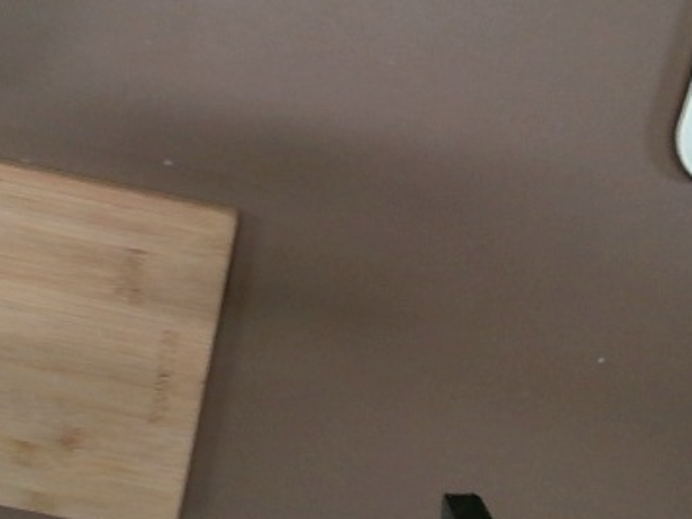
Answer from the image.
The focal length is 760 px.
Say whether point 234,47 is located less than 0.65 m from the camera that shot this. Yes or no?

Yes

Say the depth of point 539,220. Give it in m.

0.485 m

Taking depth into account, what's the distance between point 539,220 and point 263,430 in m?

0.229 m

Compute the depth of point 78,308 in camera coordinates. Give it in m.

0.465 m

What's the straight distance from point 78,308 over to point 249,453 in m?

0.156 m

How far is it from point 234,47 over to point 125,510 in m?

0.320 m

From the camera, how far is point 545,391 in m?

0.522 m

